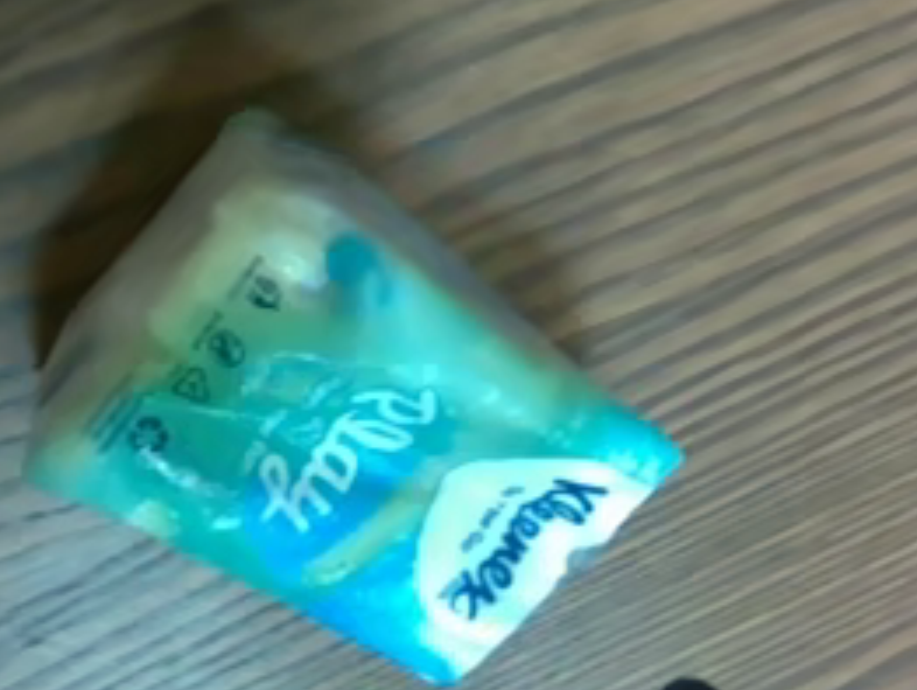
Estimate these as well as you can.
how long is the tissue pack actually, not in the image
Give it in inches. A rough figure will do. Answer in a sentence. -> End to end, the tissue pack spans about 3 in.
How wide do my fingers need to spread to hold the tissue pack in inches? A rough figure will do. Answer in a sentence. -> The real-world width of the tissue pack is close to 2 in.
